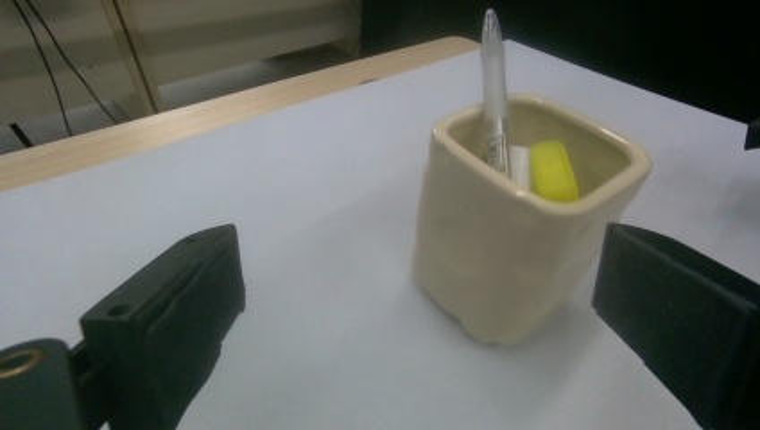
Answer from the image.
Q: A vertical line starts at the photo's centre and slides sideways. To reach a side edge without ever crossing the cup, which way should it slide, left or right?
A: left
Q: Is the cup's pixel x-coordinate less than half the image width?
A: no
